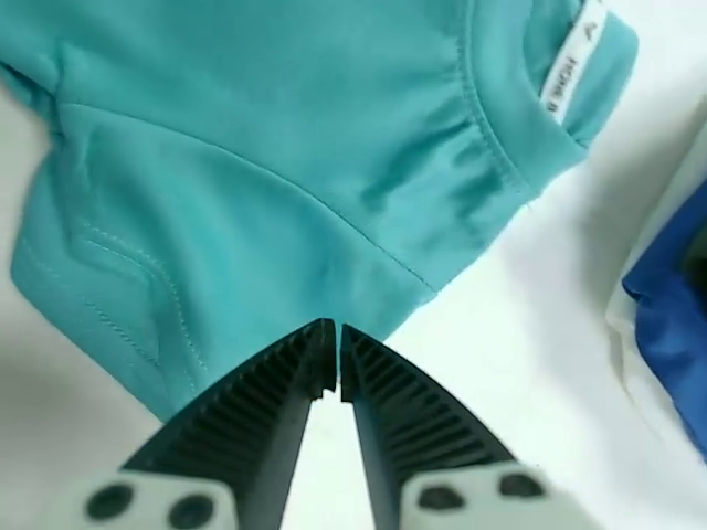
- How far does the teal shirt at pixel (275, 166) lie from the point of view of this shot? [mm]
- 171 millimeters
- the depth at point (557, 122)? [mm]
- 174 millimeters
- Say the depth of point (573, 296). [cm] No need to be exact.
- 20 centimeters
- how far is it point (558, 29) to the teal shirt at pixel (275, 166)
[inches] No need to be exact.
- 4 inches
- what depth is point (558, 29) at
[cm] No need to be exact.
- 18 centimeters
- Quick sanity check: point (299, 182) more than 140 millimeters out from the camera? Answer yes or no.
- yes
